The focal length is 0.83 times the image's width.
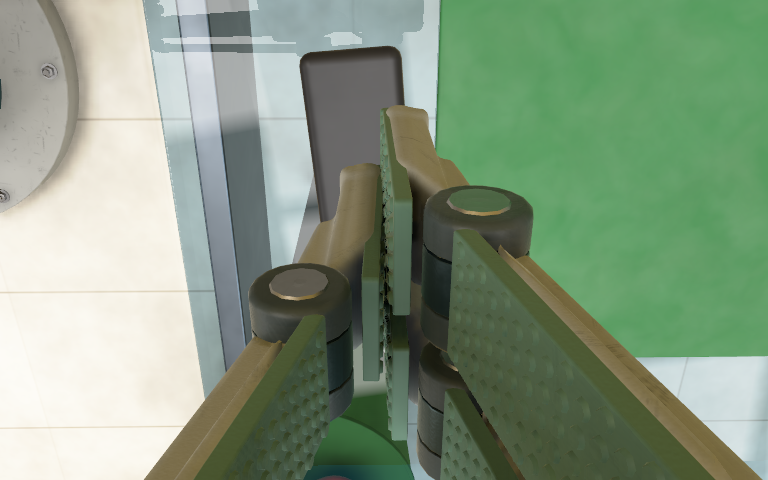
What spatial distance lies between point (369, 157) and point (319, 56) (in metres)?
0.066

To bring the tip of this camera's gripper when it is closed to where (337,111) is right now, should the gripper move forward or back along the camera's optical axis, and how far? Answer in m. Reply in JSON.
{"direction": "forward", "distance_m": 0.203}

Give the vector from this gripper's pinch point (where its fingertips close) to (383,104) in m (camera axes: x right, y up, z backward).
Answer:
(0.000, 0.078, -0.201)

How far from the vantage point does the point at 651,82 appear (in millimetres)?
383

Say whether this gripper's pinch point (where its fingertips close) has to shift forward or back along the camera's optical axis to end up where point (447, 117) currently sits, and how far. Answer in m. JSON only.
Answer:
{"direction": "forward", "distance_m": 0.215}

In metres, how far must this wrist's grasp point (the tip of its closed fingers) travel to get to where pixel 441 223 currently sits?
0.066

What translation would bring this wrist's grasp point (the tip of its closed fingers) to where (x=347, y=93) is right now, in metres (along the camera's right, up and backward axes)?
(-0.021, 0.084, -0.198)

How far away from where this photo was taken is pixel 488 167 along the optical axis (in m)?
0.405

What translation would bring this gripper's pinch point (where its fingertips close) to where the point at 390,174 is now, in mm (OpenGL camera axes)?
(1, 12, 42)

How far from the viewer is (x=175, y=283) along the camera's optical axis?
1.271m

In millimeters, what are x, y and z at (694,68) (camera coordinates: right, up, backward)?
(184, 102, -380)

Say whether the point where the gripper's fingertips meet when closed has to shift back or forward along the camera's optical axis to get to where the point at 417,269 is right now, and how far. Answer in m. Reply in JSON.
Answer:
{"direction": "back", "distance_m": 0.035}

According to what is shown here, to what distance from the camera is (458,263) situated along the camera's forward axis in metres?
0.108

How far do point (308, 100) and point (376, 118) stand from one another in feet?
0.136

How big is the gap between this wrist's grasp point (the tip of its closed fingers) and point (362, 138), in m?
0.219

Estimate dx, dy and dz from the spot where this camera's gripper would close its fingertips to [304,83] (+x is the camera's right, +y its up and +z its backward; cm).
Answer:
(-4.6, 9.0, -19.8)

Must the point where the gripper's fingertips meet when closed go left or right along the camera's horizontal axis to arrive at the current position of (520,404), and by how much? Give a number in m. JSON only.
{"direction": "right", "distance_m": 0.019}

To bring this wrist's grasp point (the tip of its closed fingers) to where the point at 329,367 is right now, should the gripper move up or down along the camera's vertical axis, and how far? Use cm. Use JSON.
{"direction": "down", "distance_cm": 2.6}

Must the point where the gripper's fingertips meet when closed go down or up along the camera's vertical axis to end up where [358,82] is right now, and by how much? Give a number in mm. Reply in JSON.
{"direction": "up", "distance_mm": 90}

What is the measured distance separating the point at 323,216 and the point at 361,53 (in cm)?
10.5
